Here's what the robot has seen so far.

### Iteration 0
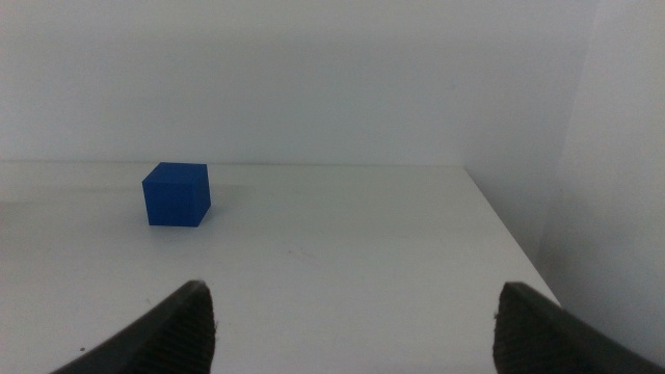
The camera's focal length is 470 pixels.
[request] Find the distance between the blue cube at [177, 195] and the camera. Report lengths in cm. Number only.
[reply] 48.1

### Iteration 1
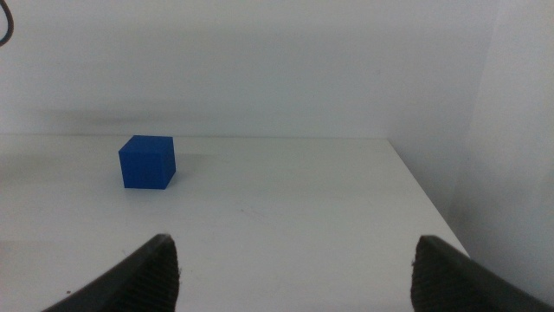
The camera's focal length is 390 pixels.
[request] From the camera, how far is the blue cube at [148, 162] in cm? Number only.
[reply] 48.0

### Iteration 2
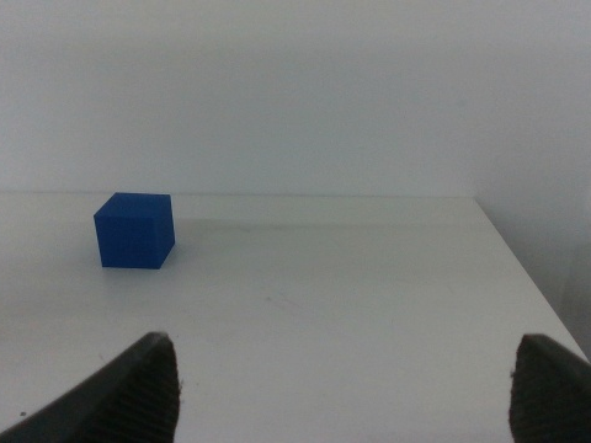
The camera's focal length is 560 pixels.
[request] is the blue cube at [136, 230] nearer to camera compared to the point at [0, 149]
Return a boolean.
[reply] True
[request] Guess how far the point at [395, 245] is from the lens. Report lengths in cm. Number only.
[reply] 55.0

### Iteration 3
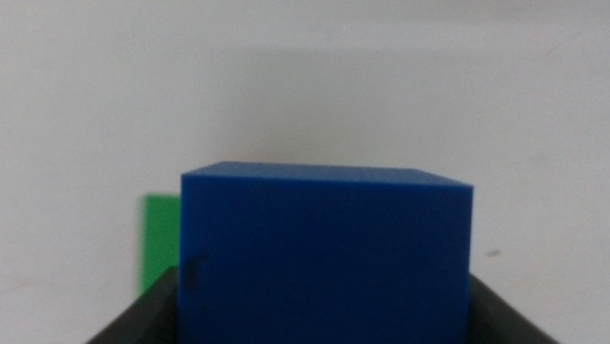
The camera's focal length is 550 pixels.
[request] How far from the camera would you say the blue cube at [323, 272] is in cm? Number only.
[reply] 10.2
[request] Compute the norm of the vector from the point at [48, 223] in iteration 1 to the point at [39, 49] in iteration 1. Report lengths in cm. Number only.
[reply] 31.3
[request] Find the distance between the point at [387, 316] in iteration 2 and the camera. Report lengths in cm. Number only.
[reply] 43.6
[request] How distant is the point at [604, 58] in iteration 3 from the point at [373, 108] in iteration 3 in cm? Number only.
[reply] 14.0
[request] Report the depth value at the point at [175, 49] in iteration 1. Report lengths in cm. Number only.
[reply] 60.0
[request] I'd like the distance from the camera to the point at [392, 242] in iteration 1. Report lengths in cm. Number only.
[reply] 40.6
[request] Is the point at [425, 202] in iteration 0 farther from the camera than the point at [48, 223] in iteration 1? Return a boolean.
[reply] True
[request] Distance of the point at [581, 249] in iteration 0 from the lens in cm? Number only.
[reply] 61.4
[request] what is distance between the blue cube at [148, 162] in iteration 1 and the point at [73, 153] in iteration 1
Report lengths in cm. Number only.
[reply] 18.4
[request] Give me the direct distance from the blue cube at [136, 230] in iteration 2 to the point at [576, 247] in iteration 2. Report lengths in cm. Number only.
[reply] 52.7
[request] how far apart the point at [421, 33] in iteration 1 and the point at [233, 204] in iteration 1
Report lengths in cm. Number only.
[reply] 38.7
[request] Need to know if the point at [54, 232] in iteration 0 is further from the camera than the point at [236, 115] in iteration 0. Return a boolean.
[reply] False
